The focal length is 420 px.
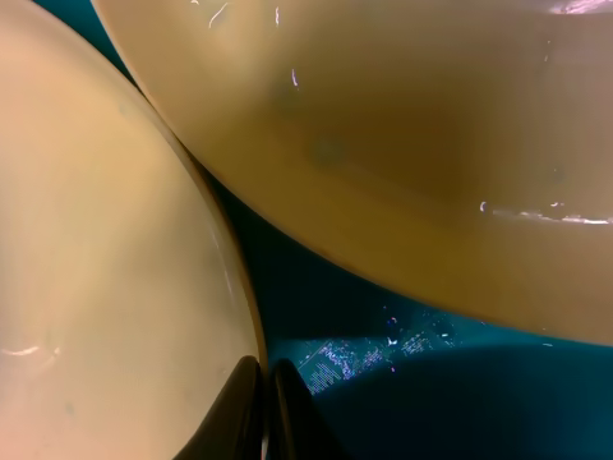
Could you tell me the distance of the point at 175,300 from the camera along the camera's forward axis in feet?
0.369

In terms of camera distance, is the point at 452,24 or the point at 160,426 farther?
the point at 160,426

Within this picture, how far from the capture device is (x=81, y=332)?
123mm

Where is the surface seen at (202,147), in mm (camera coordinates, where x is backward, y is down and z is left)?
(-96, -20, 25)

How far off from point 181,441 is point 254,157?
9.0 cm

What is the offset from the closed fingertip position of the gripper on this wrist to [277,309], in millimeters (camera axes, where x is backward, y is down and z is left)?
(-13, -14, -2)

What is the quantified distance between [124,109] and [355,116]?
0.193 feet

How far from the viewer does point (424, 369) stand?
105mm

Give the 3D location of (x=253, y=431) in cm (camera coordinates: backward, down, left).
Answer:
(-6.9, 3.4, 0.9)

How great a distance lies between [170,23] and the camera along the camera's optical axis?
0.088m

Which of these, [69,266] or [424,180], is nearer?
[424,180]

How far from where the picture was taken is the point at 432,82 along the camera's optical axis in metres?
0.083

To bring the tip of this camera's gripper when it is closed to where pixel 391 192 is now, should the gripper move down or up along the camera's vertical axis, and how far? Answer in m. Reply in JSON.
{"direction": "up", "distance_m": 0.042}

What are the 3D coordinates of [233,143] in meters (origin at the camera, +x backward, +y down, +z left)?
(-0.094, -0.020, 0.017)

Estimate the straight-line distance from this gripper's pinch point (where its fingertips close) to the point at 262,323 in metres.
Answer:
0.018

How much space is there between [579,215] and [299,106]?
0.187ft

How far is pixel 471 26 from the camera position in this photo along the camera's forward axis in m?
0.080

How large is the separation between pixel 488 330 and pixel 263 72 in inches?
3.05

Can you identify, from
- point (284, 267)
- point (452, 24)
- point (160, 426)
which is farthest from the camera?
point (160, 426)

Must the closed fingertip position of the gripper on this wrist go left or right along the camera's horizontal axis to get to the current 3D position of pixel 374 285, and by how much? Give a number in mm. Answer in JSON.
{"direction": "right", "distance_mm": 26}

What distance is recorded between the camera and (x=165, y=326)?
0.116 m

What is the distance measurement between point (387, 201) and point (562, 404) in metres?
0.064

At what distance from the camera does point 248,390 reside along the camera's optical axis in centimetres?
7.5

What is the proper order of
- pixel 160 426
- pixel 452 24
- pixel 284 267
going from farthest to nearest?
1. pixel 160 426
2. pixel 284 267
3. pixel 452 24

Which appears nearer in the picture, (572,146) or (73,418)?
(572,146)

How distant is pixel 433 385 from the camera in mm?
106

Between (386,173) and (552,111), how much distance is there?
0.031 m
